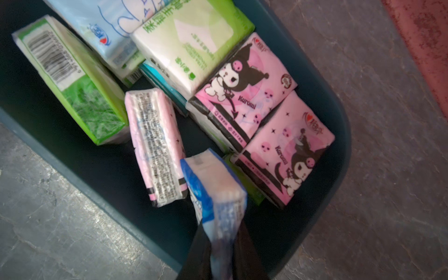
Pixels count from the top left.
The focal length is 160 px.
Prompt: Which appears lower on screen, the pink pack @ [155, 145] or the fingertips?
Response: The fingertips.

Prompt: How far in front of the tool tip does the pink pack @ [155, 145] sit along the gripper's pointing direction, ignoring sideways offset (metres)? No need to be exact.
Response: Roughly 0.03 metres.

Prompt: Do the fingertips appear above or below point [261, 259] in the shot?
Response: Above.

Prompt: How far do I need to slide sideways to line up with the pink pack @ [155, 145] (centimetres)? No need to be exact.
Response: Left 5 centimetres.

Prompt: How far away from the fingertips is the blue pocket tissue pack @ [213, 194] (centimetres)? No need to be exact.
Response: Roughly 4 centimetres.

